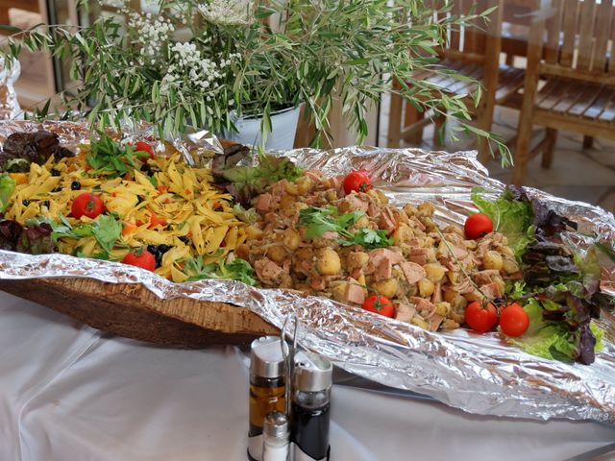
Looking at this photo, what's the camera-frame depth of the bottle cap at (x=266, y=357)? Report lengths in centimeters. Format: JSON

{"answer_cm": 116.5}

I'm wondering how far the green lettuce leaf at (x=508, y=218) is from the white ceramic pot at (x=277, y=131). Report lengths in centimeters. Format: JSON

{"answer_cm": 38.7}

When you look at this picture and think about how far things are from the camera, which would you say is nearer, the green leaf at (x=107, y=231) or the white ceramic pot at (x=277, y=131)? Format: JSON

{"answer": "green leaf"}

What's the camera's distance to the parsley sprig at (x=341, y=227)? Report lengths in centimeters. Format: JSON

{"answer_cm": 141.6}

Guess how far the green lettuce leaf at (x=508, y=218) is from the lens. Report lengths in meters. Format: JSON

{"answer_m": 1.532}

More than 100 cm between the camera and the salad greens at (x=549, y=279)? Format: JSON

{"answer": true}

